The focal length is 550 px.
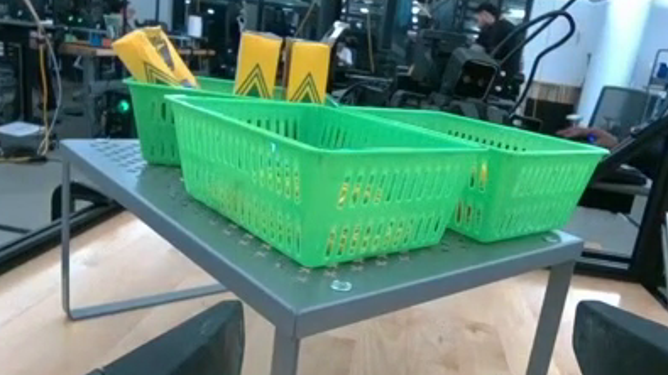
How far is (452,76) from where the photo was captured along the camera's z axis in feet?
2.04

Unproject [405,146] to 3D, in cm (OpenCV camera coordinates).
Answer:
(4.2, -2.4, 32.0)

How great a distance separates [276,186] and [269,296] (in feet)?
0.17

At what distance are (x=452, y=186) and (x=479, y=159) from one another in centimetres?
3.3

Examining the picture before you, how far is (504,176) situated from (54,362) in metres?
0.35

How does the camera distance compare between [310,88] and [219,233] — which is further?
[310,88]

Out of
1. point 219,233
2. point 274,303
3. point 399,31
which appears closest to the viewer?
point 274,303

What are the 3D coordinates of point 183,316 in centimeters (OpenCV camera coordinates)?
(-13.7, 11.8, 50.0)

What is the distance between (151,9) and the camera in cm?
488.4

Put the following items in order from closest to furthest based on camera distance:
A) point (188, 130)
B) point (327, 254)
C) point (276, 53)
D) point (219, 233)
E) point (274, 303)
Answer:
1. point (274, 303)
2. point (327, 254)
3. point (219, 233)
4. point (188, 130)
5. point (276, 53)

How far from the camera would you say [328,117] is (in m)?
0.37

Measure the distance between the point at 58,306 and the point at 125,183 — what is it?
21.7 centimetres

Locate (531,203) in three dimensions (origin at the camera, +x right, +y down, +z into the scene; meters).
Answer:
(0.116, 0.010, 0.316)

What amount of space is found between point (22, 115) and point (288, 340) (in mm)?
4772

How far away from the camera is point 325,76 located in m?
0.39

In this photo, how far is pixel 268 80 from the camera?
1.283 ft

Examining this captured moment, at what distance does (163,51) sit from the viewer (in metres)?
0.41

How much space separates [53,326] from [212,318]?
0.43 meters

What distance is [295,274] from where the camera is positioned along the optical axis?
9.34 inches

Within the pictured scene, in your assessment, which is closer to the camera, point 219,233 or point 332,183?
point 332,183

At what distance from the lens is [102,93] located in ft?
15.43

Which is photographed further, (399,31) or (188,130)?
(399,31)

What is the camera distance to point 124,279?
1.833 ft
